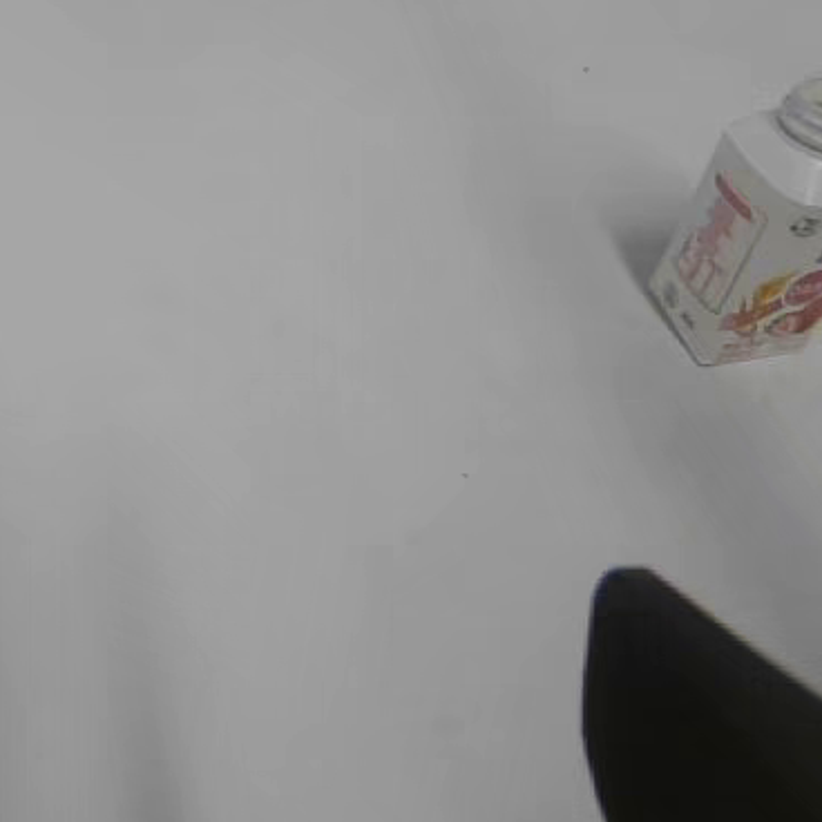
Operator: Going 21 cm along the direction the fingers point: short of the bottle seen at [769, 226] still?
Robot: Yes
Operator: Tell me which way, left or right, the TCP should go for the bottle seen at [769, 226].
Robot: Right
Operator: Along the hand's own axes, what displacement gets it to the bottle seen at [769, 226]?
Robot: Right by 19.3 cm, down by 3.9 cm, forward by 31.0 cm
